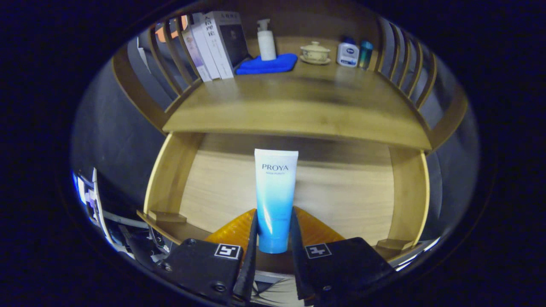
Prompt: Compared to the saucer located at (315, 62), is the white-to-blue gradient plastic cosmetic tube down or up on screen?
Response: down

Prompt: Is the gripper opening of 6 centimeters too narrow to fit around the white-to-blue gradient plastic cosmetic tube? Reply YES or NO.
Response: NO

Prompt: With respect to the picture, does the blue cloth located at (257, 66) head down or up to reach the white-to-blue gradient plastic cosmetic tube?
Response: down

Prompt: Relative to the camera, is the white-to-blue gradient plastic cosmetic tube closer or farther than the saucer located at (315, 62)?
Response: closer

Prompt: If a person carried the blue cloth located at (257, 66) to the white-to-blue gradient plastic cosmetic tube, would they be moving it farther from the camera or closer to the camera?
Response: closer

